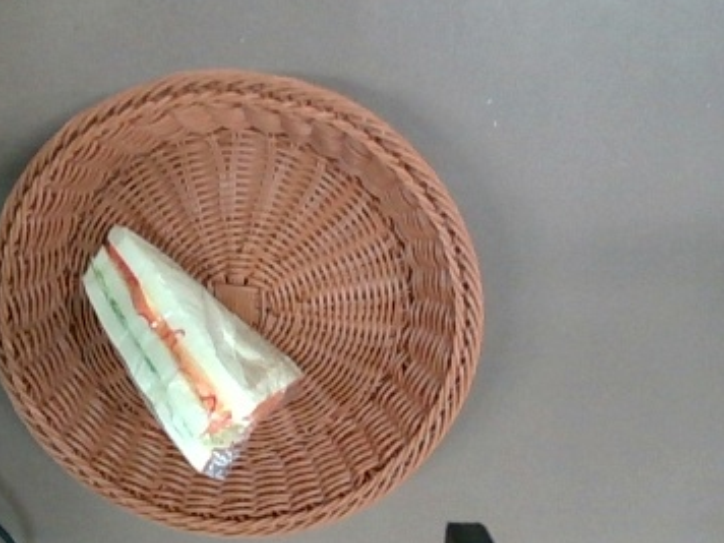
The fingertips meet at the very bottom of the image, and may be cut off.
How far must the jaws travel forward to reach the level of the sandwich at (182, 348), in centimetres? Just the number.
26.9
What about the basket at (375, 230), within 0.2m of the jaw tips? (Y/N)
N
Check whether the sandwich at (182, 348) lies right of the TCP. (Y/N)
N
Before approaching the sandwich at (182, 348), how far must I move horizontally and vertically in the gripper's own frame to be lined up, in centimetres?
left 3.9, down 3.0
